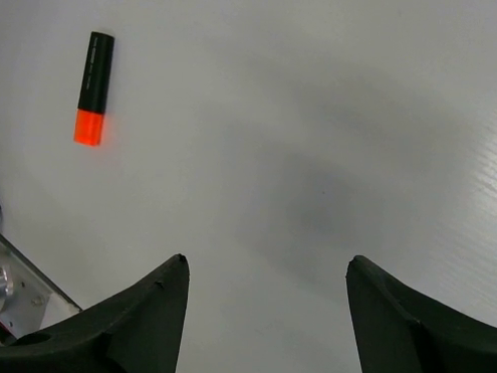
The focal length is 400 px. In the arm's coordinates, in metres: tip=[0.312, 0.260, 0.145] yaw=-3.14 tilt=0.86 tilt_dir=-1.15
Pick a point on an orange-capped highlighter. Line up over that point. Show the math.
Orange-capped highlighter: pixel (92, 101)
Going straight down, the gripper lands at: (361, 217)
Error right in the picture ~ -0.249 m
Error up in the picture ~ 0.100 m
Picture right, in the arm's axes = (cos(yaw), sin(yaw)) = (cos(-3.14), sin(-3.14)) = (-1.000, -0.002)
Picture up, in the arm's axes = (-sin(yaw), cos(yaw)) = (0.002, -1.000)
Move = error right * picture right + error up * picture up = -0.249 * (-1.000, -0.002) + 0.100 * (0.002, -1.000) = (0.249, -0.100) m
Target = tip + move = (0.312, 0.260) + (0.249, -0.100) = (0.561, 0.160) m
Length of the move = sqrt(0.249**2 + (-0.100)**2) = 0.268 m
Lined up before moving (within 0.02 m)? 0.268 >= 0.02, so no
